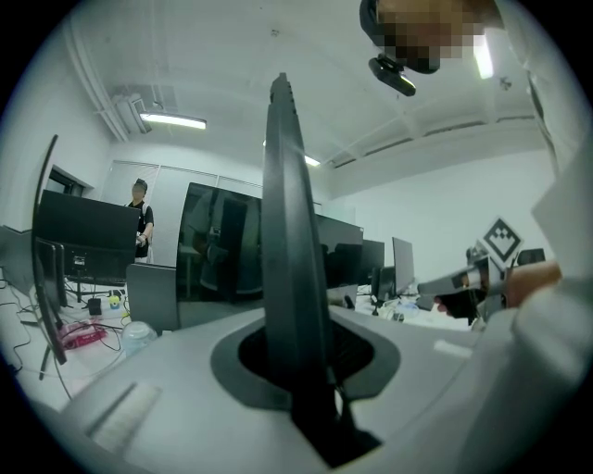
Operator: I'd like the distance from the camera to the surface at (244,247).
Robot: About 31.5 cm from the camera.
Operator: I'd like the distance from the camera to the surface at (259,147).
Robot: About 287.0 cm from the camera.
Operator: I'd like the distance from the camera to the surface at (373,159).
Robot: About 277.9 cm from the camera.
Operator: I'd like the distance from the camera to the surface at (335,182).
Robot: About 372.2 cm from the camera.
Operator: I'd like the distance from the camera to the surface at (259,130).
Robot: About 256.7 cm from the camera.
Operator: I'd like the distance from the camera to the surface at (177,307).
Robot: About 23.1 cm from the camera.
